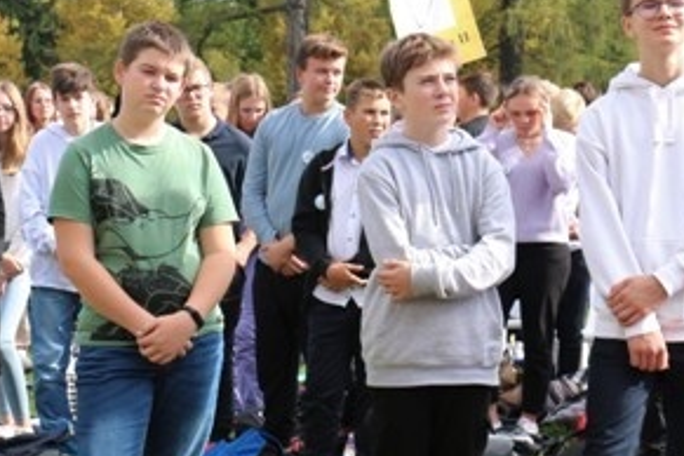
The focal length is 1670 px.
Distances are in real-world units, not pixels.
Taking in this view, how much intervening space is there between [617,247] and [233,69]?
3939 cm

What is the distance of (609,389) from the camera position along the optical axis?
5.13 m

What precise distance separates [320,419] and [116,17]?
36.9 metres

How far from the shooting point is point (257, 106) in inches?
432

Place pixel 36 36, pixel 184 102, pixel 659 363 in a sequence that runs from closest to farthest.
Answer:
1. pixel 659 363
2. pixel 184 102
3. pixel 36 36

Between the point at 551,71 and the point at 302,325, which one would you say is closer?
the point at 302,325

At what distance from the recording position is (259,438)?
905 centimetres

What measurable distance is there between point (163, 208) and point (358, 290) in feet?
7.83

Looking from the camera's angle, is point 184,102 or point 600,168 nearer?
point 600,168

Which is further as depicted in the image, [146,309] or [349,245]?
[349,245]

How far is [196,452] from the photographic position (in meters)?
5.49

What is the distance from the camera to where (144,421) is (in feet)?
17.6

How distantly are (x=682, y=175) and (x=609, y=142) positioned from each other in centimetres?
24

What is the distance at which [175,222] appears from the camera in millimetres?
5383

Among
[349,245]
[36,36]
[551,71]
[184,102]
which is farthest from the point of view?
[36,36]

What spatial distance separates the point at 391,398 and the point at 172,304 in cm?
76

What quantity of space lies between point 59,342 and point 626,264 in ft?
15.1

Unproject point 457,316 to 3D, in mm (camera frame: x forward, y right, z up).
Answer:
(5380, 368, -282)

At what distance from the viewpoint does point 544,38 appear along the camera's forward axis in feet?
119

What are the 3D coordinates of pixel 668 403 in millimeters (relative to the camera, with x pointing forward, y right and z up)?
(5213, 1004, -538)

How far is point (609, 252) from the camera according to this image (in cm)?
513

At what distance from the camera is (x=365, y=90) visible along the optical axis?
770cm

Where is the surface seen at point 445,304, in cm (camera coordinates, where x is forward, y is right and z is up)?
(538, 33, -24)
